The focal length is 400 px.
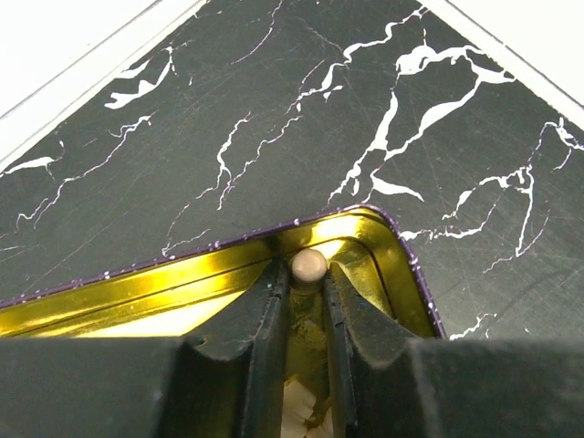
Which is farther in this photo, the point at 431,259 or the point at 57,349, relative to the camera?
the point at 431,259

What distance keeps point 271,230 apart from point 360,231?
3.5 cm

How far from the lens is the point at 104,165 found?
17.2 cm

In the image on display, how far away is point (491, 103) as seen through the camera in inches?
6.87

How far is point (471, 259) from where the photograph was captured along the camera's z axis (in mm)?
157

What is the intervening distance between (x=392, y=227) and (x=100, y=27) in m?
0.197

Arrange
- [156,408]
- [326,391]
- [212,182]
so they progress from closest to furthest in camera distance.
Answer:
[156,408]
[326,391]
[212,182]

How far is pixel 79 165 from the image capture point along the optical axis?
0.565ft

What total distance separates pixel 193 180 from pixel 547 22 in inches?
6.77

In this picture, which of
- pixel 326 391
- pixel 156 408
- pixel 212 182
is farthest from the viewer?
pixel 212 182

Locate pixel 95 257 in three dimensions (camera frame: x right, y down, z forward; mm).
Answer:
(-79, 16, 162)

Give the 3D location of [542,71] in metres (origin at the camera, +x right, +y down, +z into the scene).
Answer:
(0.117, -0.069, 0.177)

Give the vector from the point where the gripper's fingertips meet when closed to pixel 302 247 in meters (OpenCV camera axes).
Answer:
(-0.001, -0.008, 0.005)

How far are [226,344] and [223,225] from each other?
0.094 meters

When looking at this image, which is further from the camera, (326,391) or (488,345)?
(326,391)

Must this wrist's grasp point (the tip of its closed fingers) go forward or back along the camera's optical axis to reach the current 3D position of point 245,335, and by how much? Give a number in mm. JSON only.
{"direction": "back", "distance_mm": 69}

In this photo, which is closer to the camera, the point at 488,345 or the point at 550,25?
the point at 488,345

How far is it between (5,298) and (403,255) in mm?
155

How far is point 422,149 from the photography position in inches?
6.69

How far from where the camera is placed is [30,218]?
6.57 inches

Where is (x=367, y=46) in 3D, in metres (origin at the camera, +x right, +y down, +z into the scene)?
(0.036, -0.081, 0.183)

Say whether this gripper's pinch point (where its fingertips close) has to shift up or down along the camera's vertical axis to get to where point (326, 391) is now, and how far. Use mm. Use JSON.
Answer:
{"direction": "down", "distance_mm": 42}

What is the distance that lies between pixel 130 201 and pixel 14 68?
0.109m

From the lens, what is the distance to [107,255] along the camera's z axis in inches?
6.38

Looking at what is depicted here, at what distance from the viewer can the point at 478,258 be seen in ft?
0.516

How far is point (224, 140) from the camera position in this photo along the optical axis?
173mm

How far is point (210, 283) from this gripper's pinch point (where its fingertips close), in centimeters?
3.7
